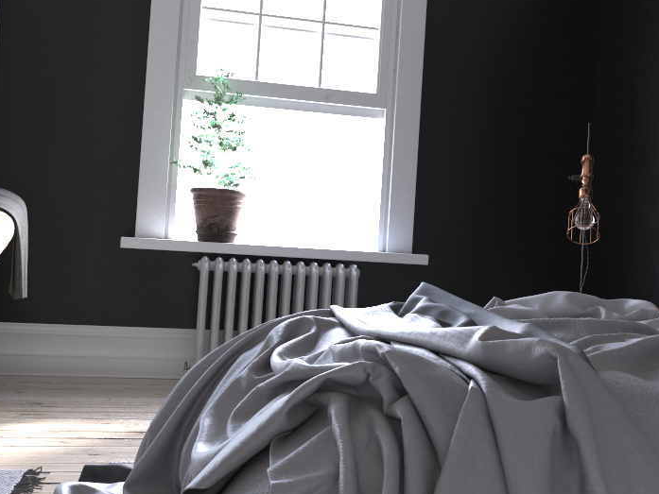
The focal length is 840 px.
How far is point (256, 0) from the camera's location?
5.61 meters

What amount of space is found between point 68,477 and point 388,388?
1.98 meters

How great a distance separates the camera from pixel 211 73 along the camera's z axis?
18.3 ft

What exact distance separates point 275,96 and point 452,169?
136 centimetres

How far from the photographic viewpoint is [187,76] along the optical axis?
5511 mm

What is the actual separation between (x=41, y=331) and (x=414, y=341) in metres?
3.96

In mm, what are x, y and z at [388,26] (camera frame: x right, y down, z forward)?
(406, -1524, 5744)

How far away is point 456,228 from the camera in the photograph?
5.96 m

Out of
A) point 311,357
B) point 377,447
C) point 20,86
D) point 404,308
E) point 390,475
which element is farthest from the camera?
point 20,86

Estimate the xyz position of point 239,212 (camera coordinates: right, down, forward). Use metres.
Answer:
(-0.58, -0.22, 5.46)

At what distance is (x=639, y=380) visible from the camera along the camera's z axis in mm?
1956

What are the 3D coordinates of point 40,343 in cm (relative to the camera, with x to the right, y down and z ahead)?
(-183, 61, 547)

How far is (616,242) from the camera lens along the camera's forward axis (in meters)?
5.73

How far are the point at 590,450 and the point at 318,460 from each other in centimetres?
52

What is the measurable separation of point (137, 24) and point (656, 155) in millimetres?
3495

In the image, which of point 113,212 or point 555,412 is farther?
point 113,212

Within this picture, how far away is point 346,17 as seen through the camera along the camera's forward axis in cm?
572

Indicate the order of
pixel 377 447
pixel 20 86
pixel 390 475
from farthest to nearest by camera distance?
pixel 20 86 → pixel 377 447 → pixel 390 475

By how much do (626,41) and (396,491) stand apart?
5023 millimetres

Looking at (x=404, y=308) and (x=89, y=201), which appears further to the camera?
(x=89, y=201)

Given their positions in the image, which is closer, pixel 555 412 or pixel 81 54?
pixel 555 412

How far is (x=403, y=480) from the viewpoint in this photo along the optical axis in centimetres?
158

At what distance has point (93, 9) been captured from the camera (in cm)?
551
